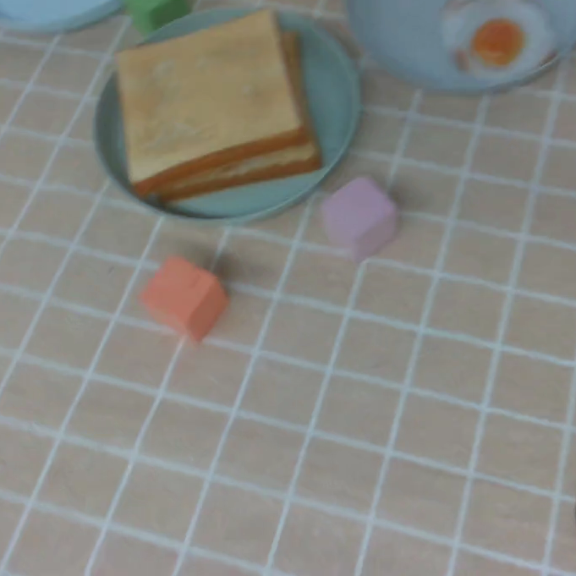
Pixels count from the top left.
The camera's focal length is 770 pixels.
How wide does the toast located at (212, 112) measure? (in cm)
11.5 cm

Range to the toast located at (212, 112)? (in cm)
50.7 cm

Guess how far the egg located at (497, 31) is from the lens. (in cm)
56.1 cm

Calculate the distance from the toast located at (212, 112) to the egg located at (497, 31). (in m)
0.217 m

